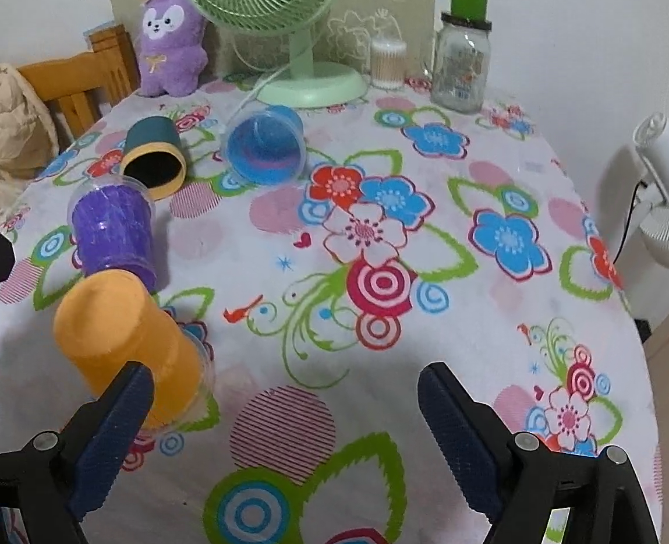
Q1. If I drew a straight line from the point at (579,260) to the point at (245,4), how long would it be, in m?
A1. 0.444 m

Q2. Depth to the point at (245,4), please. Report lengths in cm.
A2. 32.4 cm

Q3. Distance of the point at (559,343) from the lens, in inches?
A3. 8.8 in

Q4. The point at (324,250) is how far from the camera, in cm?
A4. 27.6 cm

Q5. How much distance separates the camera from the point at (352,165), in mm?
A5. 358 mm

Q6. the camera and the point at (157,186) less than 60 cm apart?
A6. Yes

